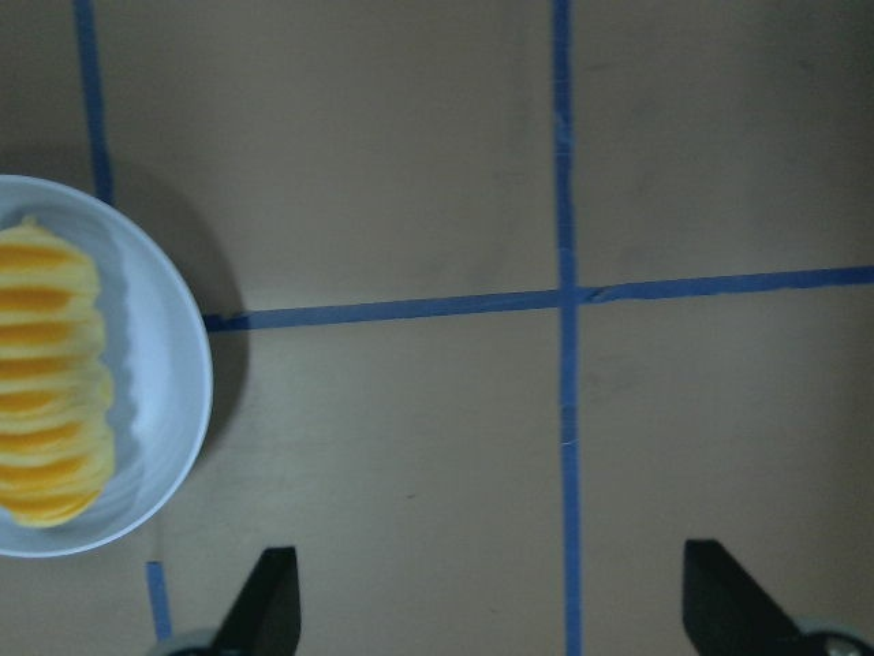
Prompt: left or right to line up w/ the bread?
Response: left

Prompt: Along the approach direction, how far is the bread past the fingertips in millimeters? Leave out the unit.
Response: 154

